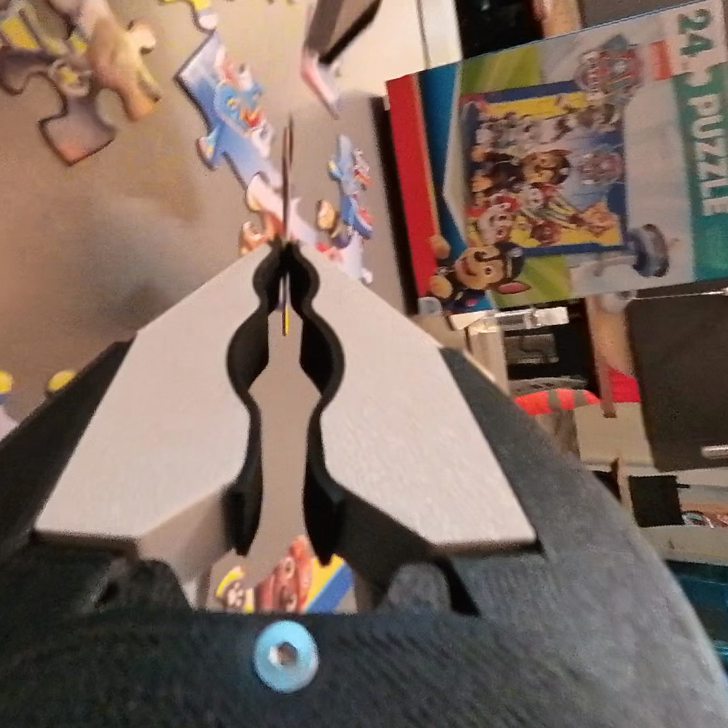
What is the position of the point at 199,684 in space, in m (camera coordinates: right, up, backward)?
(-0.016, -0.028, -0.051)

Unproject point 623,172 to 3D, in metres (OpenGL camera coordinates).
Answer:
(0.170, 0.135, -0.373)

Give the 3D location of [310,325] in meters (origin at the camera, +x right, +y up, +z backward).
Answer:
(-0.011, 0.009, -0.102)

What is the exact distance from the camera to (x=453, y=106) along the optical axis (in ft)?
1.219

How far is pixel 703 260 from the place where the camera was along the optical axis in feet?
1.243

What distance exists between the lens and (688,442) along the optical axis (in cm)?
45.5

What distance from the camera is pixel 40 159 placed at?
137mm

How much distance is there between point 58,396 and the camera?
3.10 inches

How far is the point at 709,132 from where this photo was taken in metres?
0.362

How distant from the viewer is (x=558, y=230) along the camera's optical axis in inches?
15.09

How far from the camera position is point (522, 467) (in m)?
0.080

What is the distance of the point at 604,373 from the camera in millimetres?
1554
